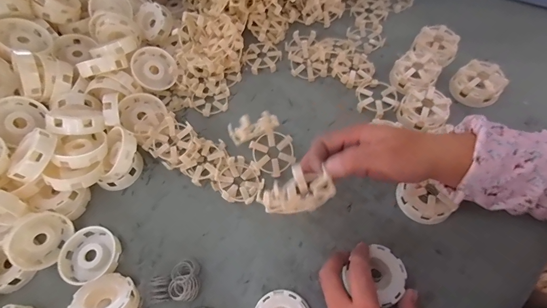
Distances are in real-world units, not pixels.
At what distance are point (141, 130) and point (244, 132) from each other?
15.1 centimetres

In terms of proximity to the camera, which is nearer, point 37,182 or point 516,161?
point 516,161

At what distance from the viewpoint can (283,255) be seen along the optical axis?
38.0 centimetres

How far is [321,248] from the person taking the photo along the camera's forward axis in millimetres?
378

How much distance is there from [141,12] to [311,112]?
0.34 metres

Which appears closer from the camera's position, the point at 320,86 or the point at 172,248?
the point at 172,248

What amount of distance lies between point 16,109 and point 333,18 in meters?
0.50

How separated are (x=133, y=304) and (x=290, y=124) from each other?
0.31 metres

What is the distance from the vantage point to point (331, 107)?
0.48m

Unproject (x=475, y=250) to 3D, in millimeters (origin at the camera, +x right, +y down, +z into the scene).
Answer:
(236, 113, 363)

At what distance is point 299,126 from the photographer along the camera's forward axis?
46.7 centimetres

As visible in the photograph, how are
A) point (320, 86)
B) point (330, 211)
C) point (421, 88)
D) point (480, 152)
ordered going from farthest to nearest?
1. point (320, 86)
2. point (421, 88)
3. point (330, 211)
4. point (480, 152)

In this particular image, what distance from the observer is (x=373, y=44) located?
1.732ft

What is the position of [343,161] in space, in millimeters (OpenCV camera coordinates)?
(68, 8, 303)

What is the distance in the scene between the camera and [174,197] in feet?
1.40

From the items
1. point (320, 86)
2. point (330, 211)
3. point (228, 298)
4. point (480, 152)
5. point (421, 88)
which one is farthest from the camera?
point (320, 86)

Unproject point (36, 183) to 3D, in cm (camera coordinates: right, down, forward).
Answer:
(-29.6, 3.6, 38.8)

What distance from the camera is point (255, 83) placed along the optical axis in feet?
1.67

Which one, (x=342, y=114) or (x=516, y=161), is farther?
(x=342, y=114)

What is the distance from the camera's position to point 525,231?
35.6 cm

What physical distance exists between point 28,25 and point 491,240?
27.40 inches

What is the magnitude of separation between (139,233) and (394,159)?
0.32m

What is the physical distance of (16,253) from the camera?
360mm
